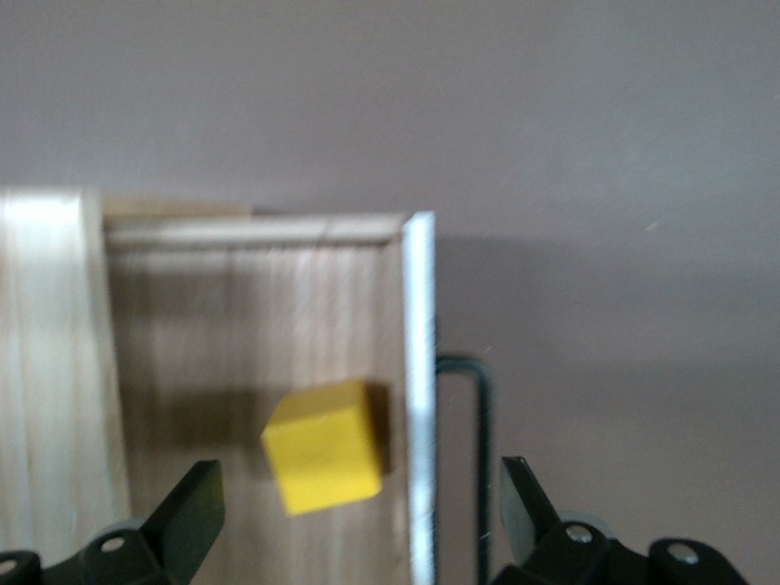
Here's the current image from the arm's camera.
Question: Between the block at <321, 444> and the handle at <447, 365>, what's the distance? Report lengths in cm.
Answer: Around 7.3 centimetres

